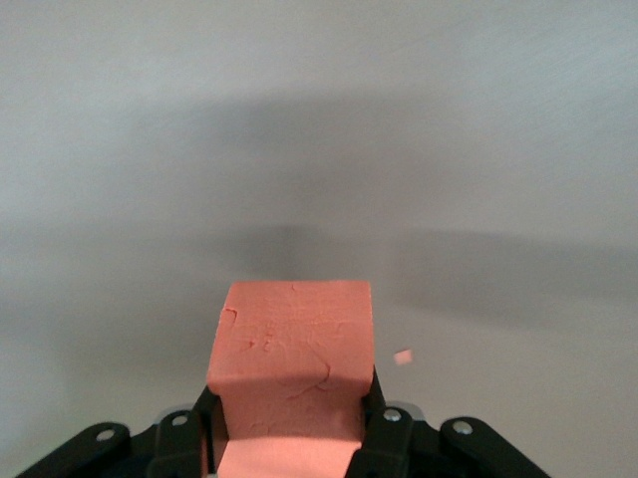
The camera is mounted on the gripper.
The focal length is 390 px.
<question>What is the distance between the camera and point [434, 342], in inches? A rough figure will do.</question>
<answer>about 12in</answer>
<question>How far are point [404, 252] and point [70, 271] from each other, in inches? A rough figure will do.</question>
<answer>about 12in</answer>
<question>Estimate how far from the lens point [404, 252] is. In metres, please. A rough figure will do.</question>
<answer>about 0.29m</answer>
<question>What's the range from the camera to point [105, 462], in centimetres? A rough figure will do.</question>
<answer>about 10cm</answer>
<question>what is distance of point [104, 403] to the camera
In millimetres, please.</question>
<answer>about 426mm</answer>
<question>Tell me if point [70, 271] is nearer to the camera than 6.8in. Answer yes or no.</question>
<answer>no</answer>
